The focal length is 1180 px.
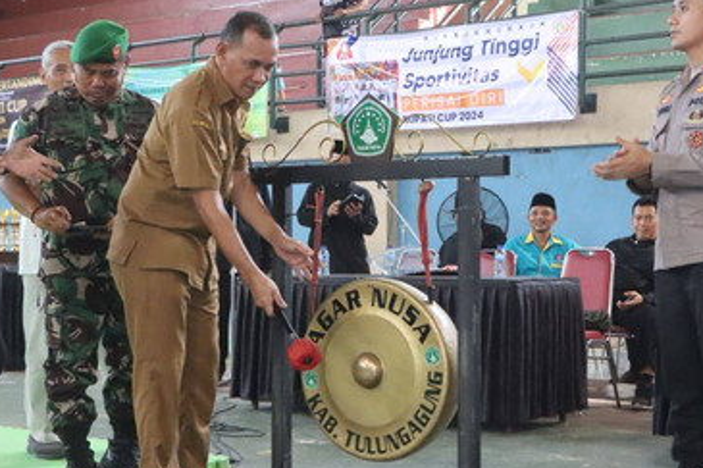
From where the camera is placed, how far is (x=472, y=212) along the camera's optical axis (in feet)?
11.1

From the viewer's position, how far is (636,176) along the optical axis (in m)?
3.24

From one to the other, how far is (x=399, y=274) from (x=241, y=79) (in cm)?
282

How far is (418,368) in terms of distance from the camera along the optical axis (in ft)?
10.9

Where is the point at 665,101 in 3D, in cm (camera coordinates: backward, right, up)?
(-341, 91, 38)

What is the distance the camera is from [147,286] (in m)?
3.44

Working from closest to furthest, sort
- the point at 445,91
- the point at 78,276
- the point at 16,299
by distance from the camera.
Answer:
the point at 78,276, the point at 16,299, the point at 445,91

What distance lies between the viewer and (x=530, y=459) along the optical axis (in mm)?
4910

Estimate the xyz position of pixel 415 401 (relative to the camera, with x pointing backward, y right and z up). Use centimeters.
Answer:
(-333, 18, -47)

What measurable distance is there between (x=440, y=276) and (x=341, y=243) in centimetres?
131

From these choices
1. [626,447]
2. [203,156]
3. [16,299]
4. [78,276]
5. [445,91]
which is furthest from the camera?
[445,91]

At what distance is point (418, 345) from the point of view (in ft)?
10.9

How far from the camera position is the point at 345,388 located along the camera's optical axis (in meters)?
3.50

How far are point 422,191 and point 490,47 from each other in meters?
6.42

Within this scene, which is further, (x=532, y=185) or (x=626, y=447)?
(x=532, y=185)

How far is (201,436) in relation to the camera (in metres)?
3.70

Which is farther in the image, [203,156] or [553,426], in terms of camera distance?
[553,426]

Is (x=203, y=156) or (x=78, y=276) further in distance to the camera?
(x=78, y=276)

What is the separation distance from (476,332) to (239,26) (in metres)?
1.12

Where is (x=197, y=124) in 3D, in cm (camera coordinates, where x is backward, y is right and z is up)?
(-334, -43, 31)

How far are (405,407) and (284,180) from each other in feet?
3.00

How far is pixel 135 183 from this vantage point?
3.49 meters

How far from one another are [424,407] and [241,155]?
3.32 feet
